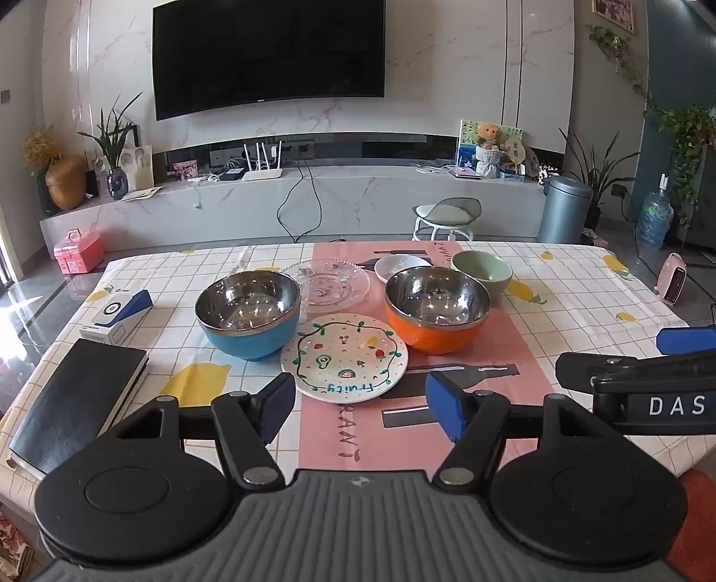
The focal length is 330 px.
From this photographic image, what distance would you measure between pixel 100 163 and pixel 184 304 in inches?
72.99

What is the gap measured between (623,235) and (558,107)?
1057mm

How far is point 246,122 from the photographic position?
152.3 centimetres

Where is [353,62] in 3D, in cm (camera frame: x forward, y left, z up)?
(130.1, 2.7, 112.8)

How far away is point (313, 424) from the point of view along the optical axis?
313mm

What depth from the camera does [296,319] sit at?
379mm

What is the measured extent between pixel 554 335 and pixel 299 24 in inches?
64.84

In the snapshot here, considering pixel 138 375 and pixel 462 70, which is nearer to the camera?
pixel 138 375

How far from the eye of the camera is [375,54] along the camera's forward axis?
1280 millimetres

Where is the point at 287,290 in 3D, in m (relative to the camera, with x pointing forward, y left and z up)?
(0.403, 0.087, 0.010)

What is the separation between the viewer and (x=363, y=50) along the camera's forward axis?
126.7 centimetres

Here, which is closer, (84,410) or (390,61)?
(84,410)

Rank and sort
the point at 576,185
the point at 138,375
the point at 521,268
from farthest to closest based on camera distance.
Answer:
1. the point at 576,185
2. the point at 521,268
3. the point at 138,375

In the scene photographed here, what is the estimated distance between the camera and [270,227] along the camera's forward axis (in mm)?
1608

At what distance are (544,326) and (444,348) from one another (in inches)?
7.77

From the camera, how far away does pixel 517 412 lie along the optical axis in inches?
3.47

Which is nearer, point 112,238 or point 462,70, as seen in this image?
point 462,70

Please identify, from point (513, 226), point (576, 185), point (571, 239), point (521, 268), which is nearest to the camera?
point (521, 268)

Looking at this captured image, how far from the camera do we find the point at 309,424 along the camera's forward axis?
313mm

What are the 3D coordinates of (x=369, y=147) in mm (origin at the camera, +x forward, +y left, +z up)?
(1663, -56, 808)

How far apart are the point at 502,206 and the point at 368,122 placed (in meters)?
0.829

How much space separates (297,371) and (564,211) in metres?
1.594

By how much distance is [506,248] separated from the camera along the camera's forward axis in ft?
2.141
